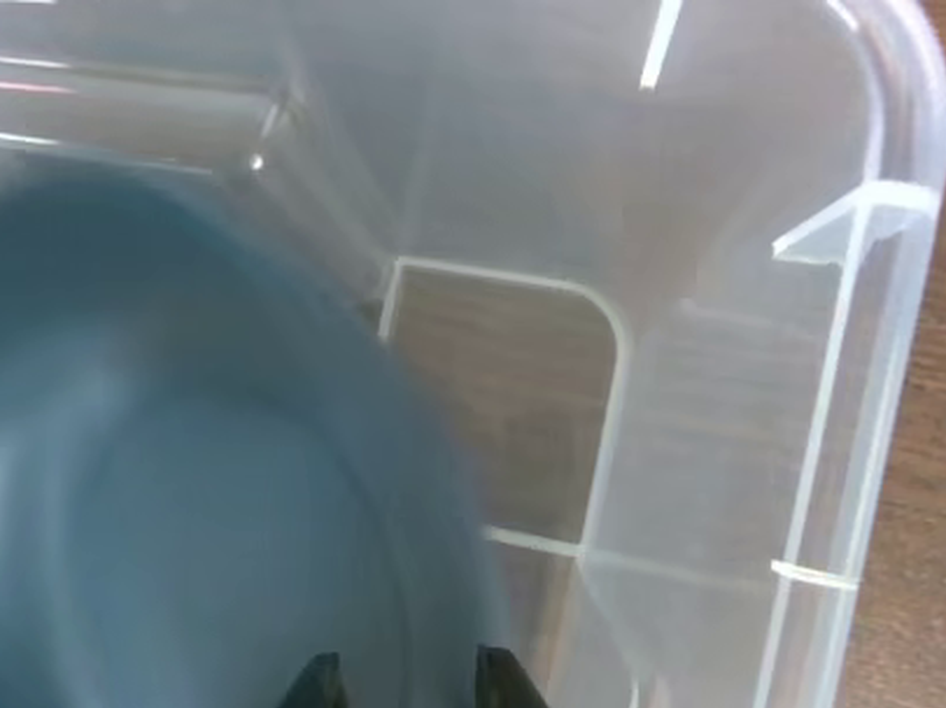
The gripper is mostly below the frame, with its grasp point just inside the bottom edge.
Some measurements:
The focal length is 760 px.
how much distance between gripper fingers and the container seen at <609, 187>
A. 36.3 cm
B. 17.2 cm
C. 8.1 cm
B

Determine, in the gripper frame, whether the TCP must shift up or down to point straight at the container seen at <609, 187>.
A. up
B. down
A

